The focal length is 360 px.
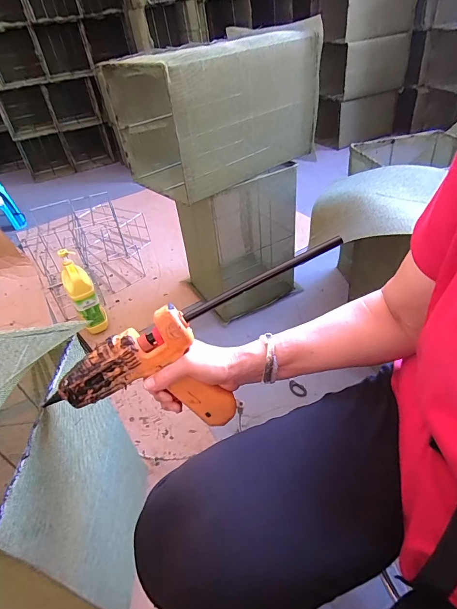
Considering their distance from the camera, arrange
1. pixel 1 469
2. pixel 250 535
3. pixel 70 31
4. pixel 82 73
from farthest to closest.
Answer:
pixel 82 73
pixel 70 31
pixel 1 469
pixel 250 535

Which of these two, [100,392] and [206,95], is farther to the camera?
[206,95]

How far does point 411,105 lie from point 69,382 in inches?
97.78

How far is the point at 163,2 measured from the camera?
5.723ft

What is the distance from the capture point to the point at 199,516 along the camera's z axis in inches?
11.04

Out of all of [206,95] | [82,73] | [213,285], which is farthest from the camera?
[82,73]

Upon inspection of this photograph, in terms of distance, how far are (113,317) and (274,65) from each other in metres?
0.833

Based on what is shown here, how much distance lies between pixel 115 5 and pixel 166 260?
1623mm

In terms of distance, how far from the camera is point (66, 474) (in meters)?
0.443

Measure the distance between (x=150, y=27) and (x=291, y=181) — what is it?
139.1cm

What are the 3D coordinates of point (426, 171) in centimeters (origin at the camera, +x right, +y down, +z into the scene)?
(43.6, -29.3, 78.0)

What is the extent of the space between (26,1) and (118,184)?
959 millimetres

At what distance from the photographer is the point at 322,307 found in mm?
1113

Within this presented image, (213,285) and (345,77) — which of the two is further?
(345,77)

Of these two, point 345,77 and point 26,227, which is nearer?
point 26,227

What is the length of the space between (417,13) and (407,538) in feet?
8.212

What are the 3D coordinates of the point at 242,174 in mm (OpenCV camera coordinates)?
(33, -315, 860)

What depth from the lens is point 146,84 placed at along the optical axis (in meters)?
0.862

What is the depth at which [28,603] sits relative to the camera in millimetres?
584

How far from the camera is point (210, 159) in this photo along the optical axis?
0.780 metres

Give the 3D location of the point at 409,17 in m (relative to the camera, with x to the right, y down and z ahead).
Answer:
(0.964, -1.529, 1.893)

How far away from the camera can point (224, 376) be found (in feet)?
1.335

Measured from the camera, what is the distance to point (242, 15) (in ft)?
6.595
